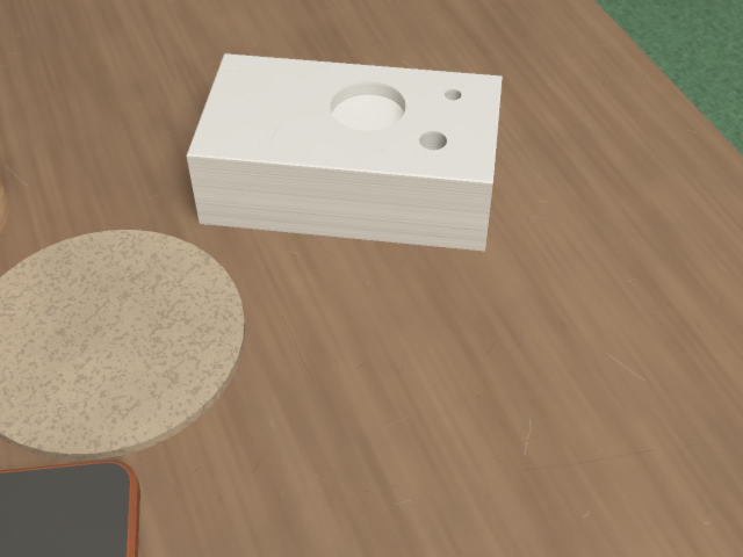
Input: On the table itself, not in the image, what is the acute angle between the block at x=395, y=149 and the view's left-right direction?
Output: 8 degrees.
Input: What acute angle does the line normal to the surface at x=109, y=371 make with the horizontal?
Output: 90 degrees.
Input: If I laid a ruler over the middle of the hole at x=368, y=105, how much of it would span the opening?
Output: 3 cm.
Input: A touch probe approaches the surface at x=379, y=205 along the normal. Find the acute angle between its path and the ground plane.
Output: 0 degrees.
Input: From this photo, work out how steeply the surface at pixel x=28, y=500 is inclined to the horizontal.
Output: 0 degrees.
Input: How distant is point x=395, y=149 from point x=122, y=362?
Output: 12 cm.
